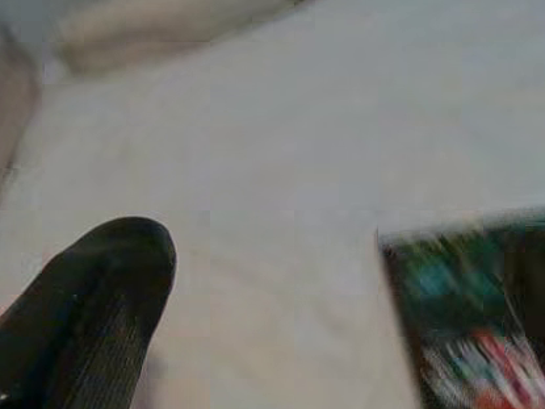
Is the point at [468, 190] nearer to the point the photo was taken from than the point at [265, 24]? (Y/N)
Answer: Y
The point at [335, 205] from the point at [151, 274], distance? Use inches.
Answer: 16.1 inches
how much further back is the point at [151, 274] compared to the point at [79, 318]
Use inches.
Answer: 0.9 inches
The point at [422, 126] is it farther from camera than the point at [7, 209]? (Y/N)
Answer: N
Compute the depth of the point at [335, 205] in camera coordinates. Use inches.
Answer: 19.4 inches
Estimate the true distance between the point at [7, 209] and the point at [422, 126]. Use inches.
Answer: 19.8 inches
